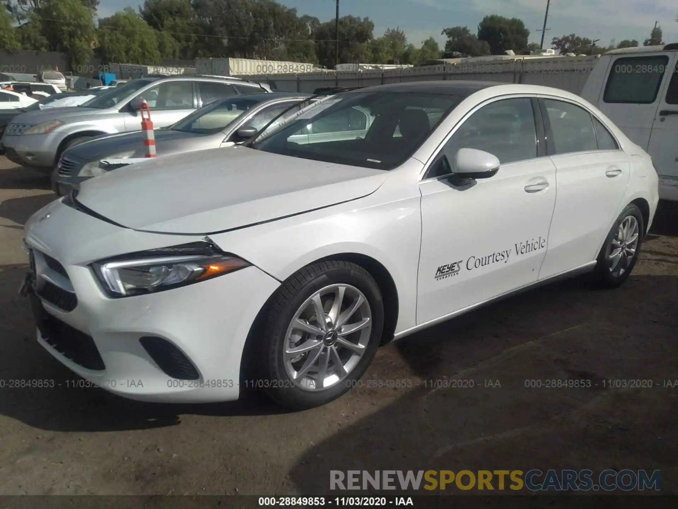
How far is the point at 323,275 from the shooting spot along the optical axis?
2531 millimetres

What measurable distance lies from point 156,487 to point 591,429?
2.11m

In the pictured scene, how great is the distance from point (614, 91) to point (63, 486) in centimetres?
719

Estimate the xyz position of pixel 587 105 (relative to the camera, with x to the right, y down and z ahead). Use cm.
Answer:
(189, -113, 414)

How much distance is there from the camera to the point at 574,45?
212 ft

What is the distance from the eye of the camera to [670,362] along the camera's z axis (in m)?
3.47

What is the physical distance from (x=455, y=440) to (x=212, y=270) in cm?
142

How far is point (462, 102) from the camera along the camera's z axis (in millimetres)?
3266

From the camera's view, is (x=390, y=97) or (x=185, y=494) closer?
(x=185, y=494)

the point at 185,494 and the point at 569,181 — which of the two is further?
the point at 569,181

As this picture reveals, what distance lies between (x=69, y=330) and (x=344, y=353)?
134 centimetres

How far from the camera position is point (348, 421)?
108 inches

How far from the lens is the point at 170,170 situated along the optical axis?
3.15 m

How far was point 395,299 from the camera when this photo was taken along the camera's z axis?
289cm

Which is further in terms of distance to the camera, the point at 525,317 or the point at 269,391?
the point at 525,317

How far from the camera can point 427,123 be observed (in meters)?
3.21

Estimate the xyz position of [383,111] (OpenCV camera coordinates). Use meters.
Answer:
(0.30, -0.94, 3.60)

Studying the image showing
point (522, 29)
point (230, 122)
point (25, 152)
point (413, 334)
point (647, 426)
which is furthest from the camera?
point (522, 29)

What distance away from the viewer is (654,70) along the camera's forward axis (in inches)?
256

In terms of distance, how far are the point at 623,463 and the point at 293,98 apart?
18.8 ft

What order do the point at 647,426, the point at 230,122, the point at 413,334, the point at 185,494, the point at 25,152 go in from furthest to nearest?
1. the point at 25,152
2. the point at 230,122
3. the point at 413,334
4. the point at 647,426
5. the point at 185,494

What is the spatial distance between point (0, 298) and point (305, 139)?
2517mm

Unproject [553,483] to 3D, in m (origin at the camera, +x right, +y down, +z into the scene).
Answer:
(0.95, 1.01, 2.41)
